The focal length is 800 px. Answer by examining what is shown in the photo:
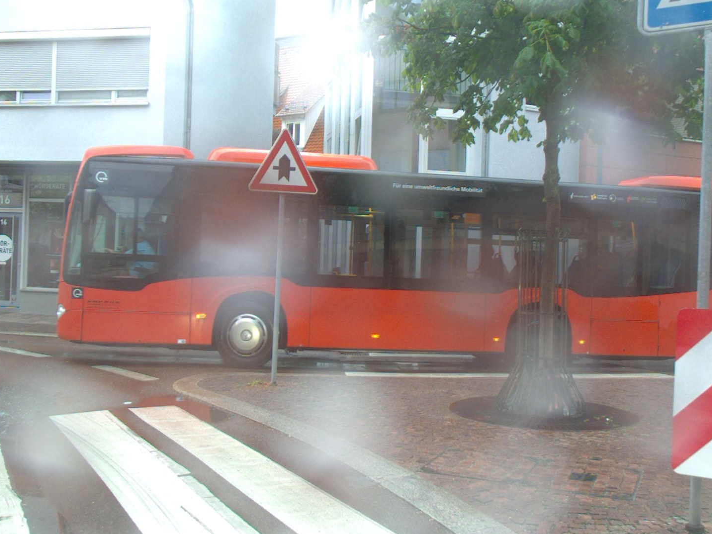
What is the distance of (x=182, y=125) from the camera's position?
17836 millimetres

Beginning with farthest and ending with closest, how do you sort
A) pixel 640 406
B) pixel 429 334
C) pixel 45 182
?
pixel 45 182 > pixel 429 334 > pixel 640 406

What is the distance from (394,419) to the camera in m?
7.58

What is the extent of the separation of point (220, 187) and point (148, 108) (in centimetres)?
654

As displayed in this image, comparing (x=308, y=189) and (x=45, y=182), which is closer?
(x=308, y=189)

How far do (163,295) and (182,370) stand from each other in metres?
1.03

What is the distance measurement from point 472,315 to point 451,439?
5290 millimetres

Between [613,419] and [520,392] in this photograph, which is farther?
[520,392]

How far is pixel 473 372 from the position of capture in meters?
11.7

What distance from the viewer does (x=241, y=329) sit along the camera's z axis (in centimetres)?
1142

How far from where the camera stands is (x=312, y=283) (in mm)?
11621

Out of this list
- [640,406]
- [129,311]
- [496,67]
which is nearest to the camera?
[640,406]

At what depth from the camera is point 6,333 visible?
15.2m

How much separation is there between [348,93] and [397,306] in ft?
32.5

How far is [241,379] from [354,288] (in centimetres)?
244

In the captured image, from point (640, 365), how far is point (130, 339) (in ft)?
28.0

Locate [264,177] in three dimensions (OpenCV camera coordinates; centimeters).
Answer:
(-110, -102, 955)

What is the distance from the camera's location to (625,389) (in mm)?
3815

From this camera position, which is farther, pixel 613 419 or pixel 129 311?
pixel 129 311

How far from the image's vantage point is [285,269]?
11668 millimetres

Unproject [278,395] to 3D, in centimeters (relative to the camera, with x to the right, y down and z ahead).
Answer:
(-88, 139, 903)

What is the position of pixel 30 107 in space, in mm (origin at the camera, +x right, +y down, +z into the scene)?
(-7214, -3370, 17481)

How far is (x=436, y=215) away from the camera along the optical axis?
42.1ft
